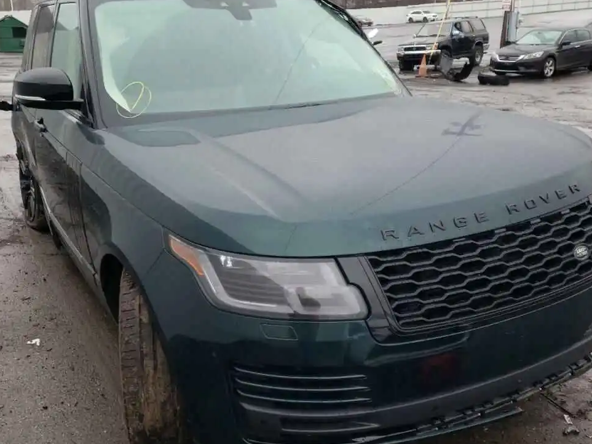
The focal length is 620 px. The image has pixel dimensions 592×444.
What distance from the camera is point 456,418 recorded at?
1934 millimetres

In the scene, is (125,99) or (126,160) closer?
(126,160)

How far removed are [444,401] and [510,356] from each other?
28 centimetres

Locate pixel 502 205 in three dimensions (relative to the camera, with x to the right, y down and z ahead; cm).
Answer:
(66, -5, 196)

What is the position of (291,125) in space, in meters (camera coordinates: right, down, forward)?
(-0.02, -0.42, 2.73)

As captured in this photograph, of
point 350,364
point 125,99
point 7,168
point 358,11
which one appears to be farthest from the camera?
point 358,11

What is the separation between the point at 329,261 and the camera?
1.78 meters

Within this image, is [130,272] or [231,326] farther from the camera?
[130,272]

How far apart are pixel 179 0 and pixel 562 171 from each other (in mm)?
2224

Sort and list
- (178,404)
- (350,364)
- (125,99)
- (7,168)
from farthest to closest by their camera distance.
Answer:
(7,168) > (125,99) > (178,404) > (350,364)

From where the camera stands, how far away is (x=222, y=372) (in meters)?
1.85

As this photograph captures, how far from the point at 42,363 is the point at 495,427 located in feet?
7.60

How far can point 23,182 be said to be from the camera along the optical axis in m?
5.50

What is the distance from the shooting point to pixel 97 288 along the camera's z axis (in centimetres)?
288

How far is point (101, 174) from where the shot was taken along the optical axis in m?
2.54

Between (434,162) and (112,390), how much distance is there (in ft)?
6.35

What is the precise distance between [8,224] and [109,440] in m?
3.62

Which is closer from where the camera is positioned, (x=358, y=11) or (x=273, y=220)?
(x=273, y=220)

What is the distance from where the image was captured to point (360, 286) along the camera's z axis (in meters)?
1.77

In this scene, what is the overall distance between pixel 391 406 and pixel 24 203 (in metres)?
4.73

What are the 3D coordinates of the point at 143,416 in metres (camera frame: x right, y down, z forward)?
(-0.55, 0.69, 2.19)

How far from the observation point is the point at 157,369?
2145 mm

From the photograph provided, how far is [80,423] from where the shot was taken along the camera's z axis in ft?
9.10
